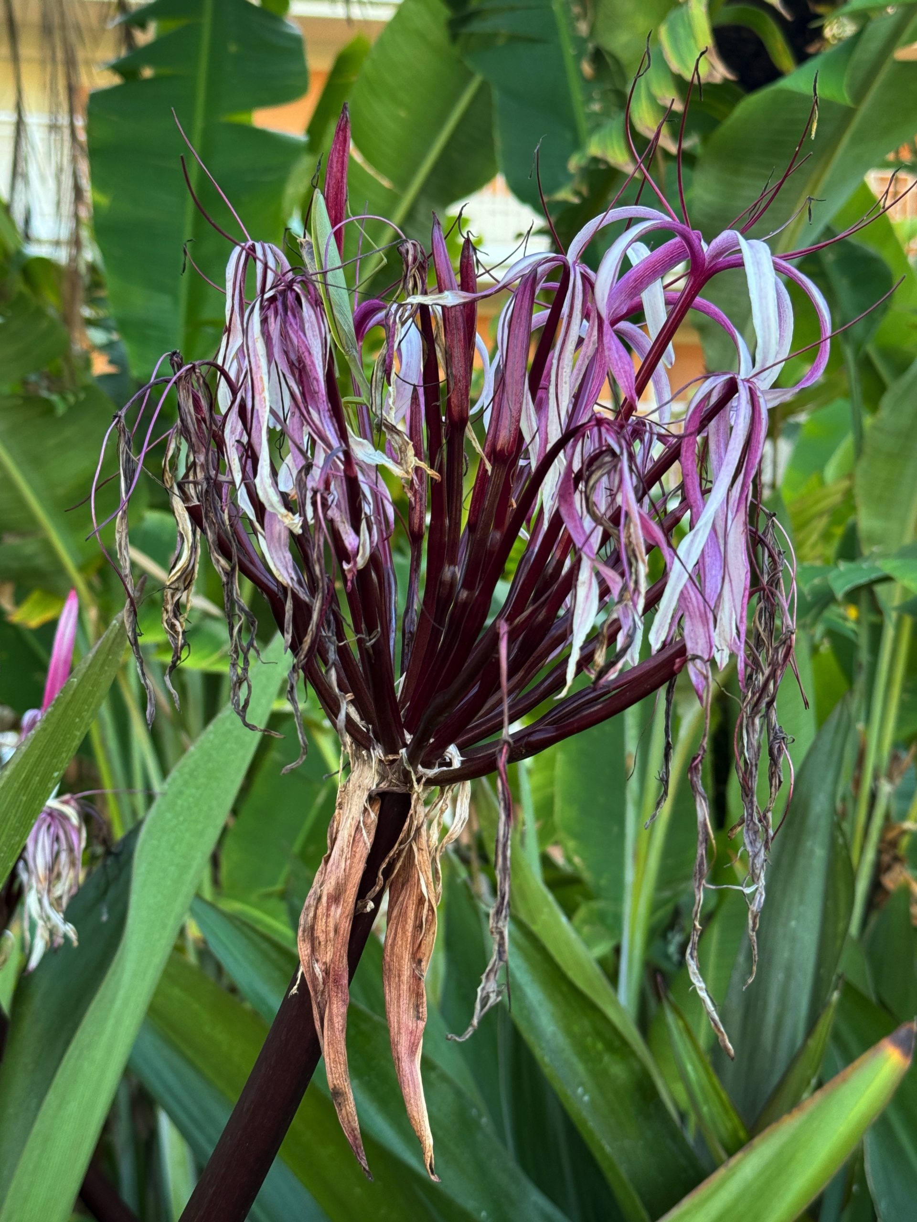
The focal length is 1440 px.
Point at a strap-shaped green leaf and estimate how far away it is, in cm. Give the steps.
Pixel: (704, 1089)
Edges: (664, 997), (732, 1153)
Size in the image = sqrt((732 - 664)^2 + (1153 - 997)^2) = 170 px
Actual size: about 8.6 cm
Depth = focal length * actual size / size in the image = 1440 * 8.6 / 170 = 72.8 cm
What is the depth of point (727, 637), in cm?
45.8
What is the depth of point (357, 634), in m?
0.479
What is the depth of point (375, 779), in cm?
48.7
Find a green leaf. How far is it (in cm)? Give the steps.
Pixel: (794, 929)
Edges: (750, 1120), (845, 701)
Size in the image = sqrt((845 - 750)^2 + (1120 - 701)^2) = 430 px
Actual size: about 24.0 cm
Depth = focal length * actual size / size in the image = 1440 * 24.0 / 430 = 80.4 cm
